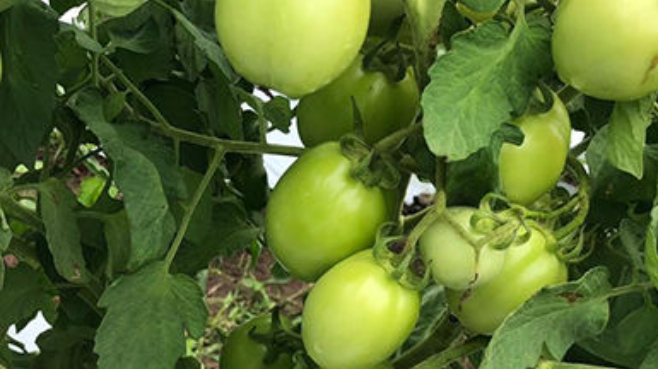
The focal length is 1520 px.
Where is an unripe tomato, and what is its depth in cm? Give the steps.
Pixel: (291, 16)
Opposite edges: (217, 28), (370, 2)
Size in pixels = √((370 - 217)² + (28 - 2)²) = 155 px
True size ≈ 6.3 cm
Depth = focal length · true size / size in pixels = 1520 · 6.3 / 155 = 61.8 cm
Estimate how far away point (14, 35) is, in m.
0.73
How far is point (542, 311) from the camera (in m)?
0.69
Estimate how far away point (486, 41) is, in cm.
65.0
